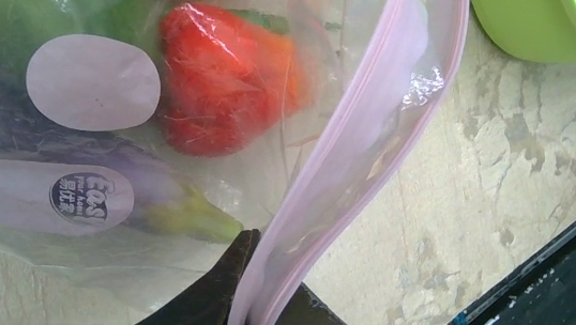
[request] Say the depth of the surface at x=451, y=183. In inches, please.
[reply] Measured from the camera, the surface at x=451, y=183 is 11.7 in away.
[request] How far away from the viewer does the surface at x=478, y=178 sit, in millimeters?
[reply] The camera sees the surface at x=478, y=178 at a depth of 308 mm.
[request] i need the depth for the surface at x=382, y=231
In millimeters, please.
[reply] In this image, the depth of the surface at x=382, y=231 is roughly 271 mm.
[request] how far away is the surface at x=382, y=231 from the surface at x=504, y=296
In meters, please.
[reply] The surface at x=382, y=231 lies at a distance from the surface at x=504, y=296 of about 0.112 m.
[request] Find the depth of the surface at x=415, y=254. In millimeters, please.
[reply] The distance from the camera to the surface at x=415, y=254 is 281 mm.
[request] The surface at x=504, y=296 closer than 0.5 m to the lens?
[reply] Yes.
